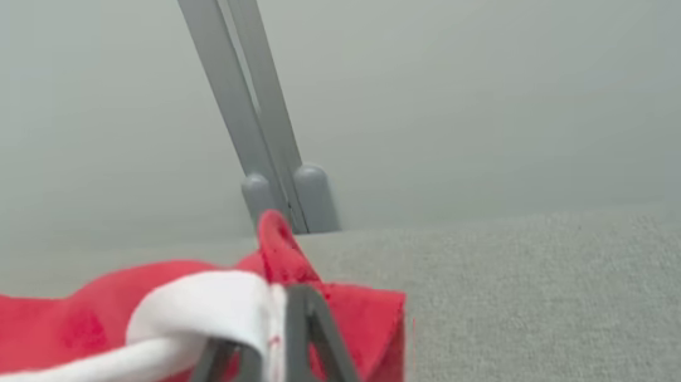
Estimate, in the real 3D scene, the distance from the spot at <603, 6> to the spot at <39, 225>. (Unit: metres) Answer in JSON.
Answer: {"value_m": 0.756}
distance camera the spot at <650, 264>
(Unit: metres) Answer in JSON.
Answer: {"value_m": 0.379}
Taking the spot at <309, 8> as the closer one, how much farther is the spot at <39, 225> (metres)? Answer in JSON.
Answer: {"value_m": 0.218}
